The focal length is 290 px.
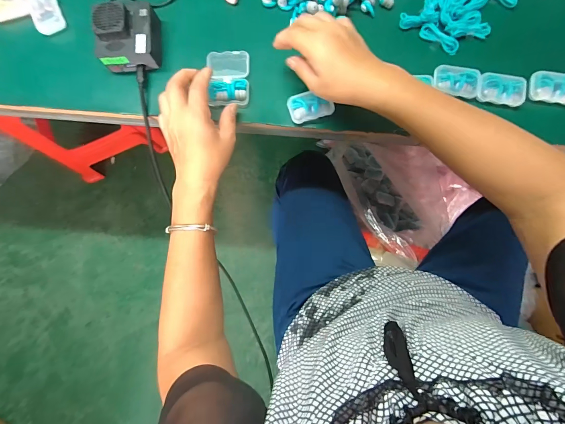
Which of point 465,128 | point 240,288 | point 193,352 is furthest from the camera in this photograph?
point 240,288

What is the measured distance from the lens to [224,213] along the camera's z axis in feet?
3.839

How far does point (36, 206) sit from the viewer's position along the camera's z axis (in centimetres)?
115.8

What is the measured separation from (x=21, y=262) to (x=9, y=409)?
1.714ft

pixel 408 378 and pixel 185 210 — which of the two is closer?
pixel 408 378

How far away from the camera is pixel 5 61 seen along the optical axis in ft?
1.394

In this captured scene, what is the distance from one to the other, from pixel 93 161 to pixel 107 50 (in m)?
0.840

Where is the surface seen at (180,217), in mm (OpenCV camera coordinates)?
(-116, 6, 335)

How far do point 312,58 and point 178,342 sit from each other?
331 millimetres

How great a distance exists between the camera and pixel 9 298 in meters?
1.143

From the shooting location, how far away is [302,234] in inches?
20.85

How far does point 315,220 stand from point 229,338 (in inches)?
28.91

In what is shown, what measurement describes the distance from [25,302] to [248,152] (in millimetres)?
1037

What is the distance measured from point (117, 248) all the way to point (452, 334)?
1193 millimetres

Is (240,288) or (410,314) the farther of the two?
(240,288)

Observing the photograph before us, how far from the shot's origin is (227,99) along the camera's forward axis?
0.378 meters

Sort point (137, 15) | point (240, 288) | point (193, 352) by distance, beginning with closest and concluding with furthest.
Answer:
point (193, 352) < point (137, 15) < point (240, 288)

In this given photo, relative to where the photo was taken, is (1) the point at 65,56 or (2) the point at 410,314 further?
(1) the point at 65,56

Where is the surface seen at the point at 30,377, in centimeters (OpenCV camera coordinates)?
(-92.9, 61.0, 109.5)

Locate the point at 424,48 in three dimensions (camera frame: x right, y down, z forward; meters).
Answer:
(0.203, -0.233, 0.412)

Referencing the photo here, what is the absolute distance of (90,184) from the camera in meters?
1.134

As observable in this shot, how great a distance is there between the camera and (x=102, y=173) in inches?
44.82

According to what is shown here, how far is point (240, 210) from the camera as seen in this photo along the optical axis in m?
1.205
